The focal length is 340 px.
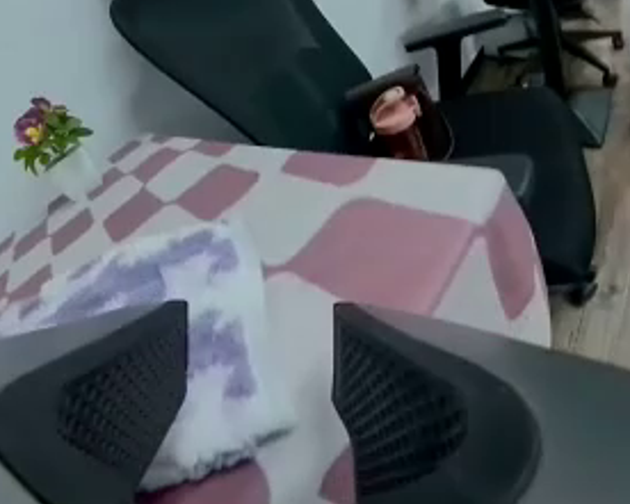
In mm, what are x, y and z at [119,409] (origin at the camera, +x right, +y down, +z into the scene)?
(-47, 43, 82)

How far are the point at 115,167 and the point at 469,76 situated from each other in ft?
5.800

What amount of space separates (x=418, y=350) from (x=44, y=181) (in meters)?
0.695

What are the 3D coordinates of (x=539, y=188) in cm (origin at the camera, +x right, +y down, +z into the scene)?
(37.5, -8.3, 53.5)

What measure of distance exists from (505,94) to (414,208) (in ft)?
2.476

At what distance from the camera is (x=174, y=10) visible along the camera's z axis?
44.9 centimetres

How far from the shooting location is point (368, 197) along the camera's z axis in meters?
0.209

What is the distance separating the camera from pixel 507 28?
1501mm

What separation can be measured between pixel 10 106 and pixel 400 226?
672 mm

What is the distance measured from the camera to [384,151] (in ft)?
2.404

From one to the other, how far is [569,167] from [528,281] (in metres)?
0.457

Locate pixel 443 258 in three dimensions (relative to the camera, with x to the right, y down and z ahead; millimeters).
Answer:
(59, 5, 161)

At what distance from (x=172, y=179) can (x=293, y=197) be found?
0.182 metres

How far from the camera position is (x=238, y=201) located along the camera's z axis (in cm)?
26.4

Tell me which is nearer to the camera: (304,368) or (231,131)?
(304,368)

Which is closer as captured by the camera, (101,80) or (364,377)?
(364,377)

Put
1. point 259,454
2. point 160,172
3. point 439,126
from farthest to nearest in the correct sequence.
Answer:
1. point 439,126
2. point 160,172
3. point 259,454

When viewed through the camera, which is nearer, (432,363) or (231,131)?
(432,363)

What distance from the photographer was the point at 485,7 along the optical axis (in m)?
1.645

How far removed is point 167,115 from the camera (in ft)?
2.119

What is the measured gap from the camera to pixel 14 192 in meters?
0.489

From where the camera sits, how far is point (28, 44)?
0.406 meters

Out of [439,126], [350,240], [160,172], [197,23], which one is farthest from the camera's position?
[439,126]
